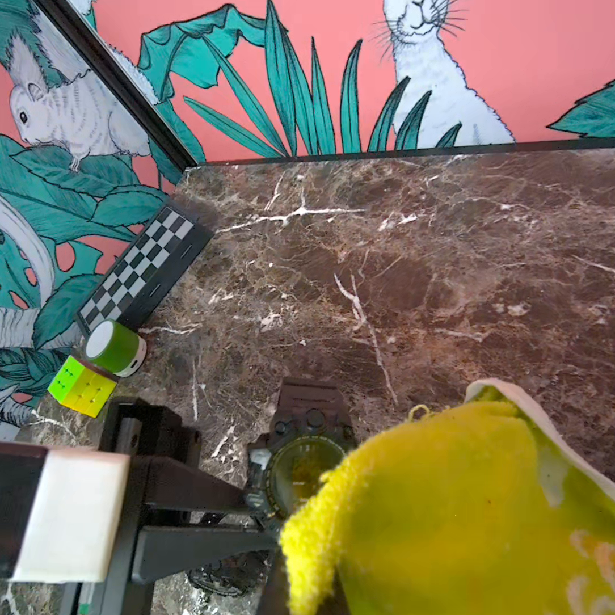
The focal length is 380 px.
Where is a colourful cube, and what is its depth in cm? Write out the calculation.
Pixel: (81, 389)
Opposite edges: (70, 408), (91, 370)
Apparent size = √((91 − 70)² + (408 − 370)²) = 43 px
Physical size ≈ 5.6 cm
Depth = focal length × physical size ÷ apparent size = 380 × 5.6 ÷ 43 = 49.5 cm
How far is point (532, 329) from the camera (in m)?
0.313
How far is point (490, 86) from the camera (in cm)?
39.2
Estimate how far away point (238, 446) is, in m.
0.408
